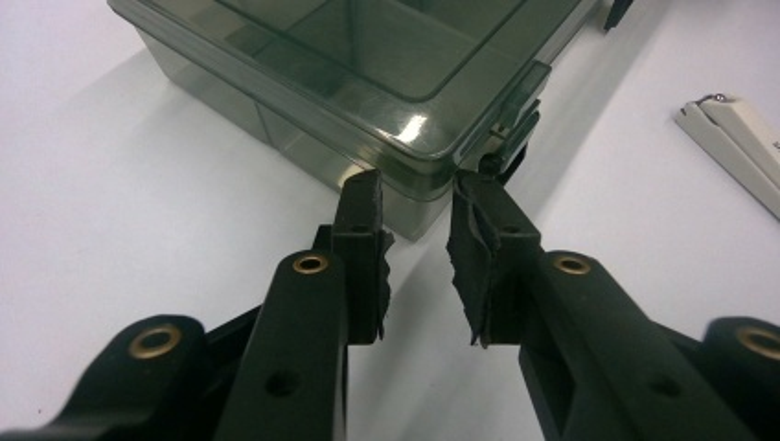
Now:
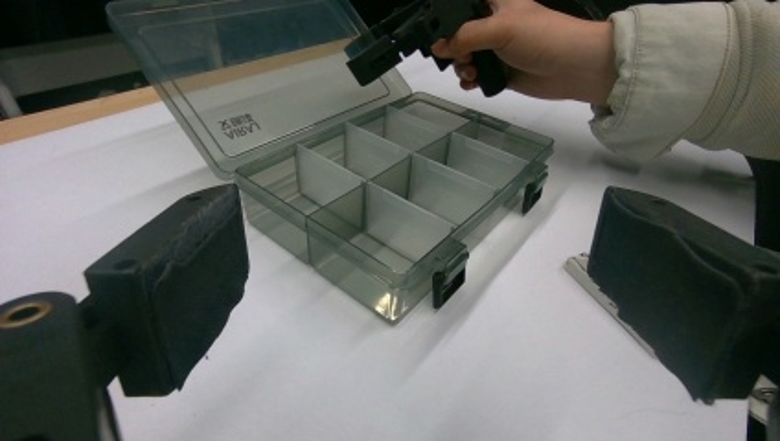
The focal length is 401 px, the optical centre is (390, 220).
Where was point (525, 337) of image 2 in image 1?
[623, 245]
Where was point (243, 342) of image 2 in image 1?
[176, 288]
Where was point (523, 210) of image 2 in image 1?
[607, 25]
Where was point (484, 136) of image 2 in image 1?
out of view
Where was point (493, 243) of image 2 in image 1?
[564, 85]
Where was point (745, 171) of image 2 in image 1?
out of view
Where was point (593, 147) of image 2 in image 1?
out of view
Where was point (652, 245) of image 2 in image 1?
on the gripper
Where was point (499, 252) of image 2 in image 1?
[573, 101]
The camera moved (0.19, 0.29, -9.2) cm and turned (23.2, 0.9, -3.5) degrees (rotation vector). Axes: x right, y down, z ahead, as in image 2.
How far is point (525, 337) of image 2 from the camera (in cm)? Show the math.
Same point in image 1: (623, 245)
Lens distortion: small
Corrected for the turn = (623, 245) rotated by (-23.2, -0.9, 3.5) degrees = (636, 438)
Disparity in x = 636 − 525 = 111 px
Pixels from centre = 636 − 390 = 246 px
Depth = (focal length × move right − pixels from centre × move ahead) / disparity = (401 × 0.19 − 246 × (-9.2)) / 111 = (76.19 − (-2263.2)) / 111 = 2339.39 / 111 = 21.1 cm
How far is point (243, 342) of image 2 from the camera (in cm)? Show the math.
Same point in image 1: (176, 288)
Lens distortion: small
Corrected for the turn = (176, 288) rotated by (-23.2, -0.9, 3.5) degrees = (121, 463)
Disparity in x = 121 − 243 = -122 px
Pixels from centre = 121 − 390 = -269 px
Depth = (focal length × move right − pixels from centre × move ahead) / disparity = (401 × 0.19 − (-269) × (-9.2)) / (-122) = (76.19 − 2474.8) / (-122) = -2398.61 / (-122) = 19.7 cm
